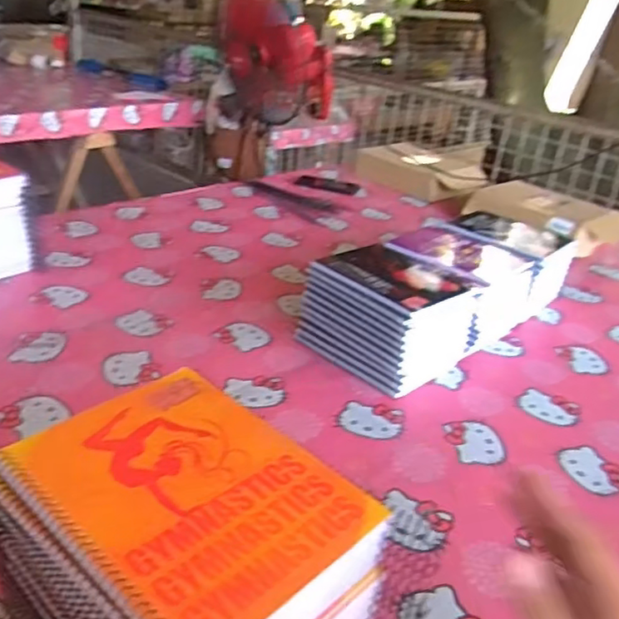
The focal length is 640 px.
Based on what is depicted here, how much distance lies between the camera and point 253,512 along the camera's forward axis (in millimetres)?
372

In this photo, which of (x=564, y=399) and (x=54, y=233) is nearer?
(x=564, y=399)

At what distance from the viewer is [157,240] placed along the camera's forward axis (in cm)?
129.9

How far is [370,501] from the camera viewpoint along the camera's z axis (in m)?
0.389

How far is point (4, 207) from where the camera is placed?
1053 millimetres

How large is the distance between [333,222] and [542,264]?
0.534 metres

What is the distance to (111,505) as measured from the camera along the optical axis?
367 millimetres

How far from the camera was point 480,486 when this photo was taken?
738mm

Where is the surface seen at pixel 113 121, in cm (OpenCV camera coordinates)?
(-76.6, -73.4, 249.8)

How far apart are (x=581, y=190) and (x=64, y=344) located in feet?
4.648

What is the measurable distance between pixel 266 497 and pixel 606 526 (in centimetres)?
49.7

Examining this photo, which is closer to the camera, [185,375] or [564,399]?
[185,375]

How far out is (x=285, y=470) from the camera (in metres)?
0.405

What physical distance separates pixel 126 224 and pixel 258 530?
114.3 centimetres

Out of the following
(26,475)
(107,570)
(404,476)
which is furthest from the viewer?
(404,476)

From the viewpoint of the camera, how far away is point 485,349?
1021 mm

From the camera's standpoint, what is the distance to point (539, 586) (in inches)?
13.22

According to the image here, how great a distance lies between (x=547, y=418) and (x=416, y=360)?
19.9cm

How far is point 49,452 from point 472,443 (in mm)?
552

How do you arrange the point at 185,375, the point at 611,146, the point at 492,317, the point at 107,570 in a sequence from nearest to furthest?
the point at 107,570
the point at 185,375
the point at 492,317
the point at 611,146

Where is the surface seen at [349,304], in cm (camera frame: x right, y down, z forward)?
(5.7, -0.7, 92.2)

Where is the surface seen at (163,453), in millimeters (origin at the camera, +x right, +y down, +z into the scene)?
(-94, 92, 409)

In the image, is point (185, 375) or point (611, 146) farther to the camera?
point (611, 146)
